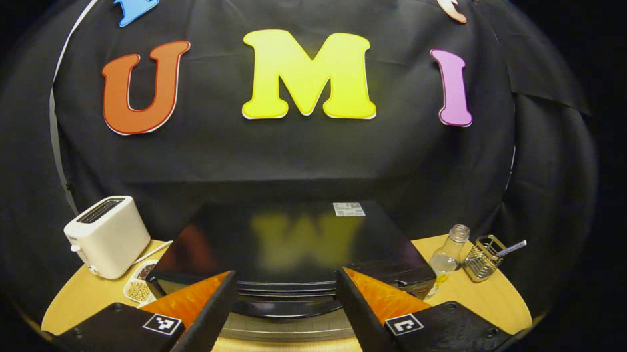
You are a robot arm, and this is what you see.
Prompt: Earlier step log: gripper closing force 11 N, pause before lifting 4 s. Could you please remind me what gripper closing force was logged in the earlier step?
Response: The logged gripper closing force was 11 N.

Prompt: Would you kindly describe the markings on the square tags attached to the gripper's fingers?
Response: The tags have black-and-white blocky patterns, like fiducial markers.

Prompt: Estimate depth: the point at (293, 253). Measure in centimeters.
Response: 21.4 centimetres or so.

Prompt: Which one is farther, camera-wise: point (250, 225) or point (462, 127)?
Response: Point (462, 127).

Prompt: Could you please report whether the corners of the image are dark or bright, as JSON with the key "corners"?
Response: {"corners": "dark"}

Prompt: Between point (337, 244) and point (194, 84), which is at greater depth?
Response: Point (194, 84) is farther.

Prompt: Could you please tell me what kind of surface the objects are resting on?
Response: A light wooden tabletop

